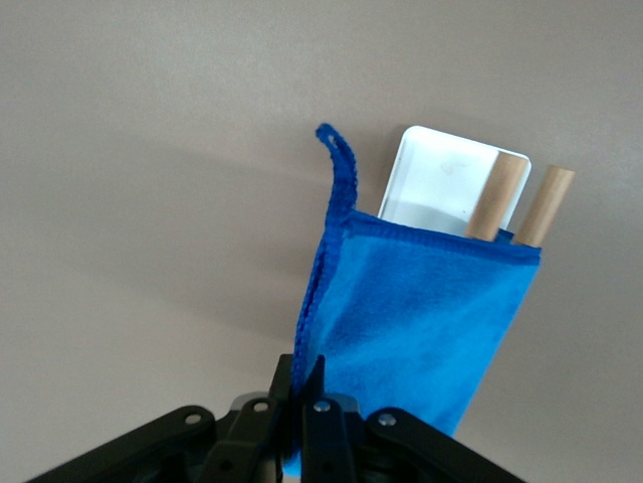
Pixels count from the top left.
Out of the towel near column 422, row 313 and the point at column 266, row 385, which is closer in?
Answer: the towel near column 422, row 313
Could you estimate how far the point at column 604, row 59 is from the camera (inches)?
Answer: about 11.6 inches
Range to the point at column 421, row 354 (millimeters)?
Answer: about 179 millimeters
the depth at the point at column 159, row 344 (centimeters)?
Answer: about 38.7 centimeters
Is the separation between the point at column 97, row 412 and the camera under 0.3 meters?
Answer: no
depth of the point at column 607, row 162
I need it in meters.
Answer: about 0.315 meters
